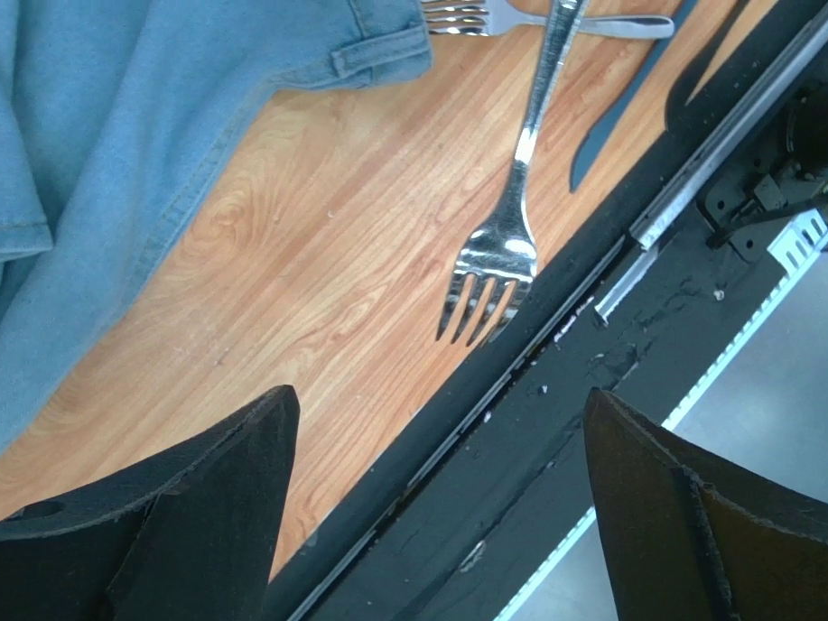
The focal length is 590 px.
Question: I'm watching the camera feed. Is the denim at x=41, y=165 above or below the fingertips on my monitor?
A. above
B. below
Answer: A

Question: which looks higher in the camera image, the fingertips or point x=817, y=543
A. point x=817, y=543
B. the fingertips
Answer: B

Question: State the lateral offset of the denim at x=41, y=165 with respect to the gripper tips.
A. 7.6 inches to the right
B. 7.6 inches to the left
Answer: B

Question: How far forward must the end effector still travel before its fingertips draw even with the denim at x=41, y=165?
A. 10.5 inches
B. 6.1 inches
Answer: B

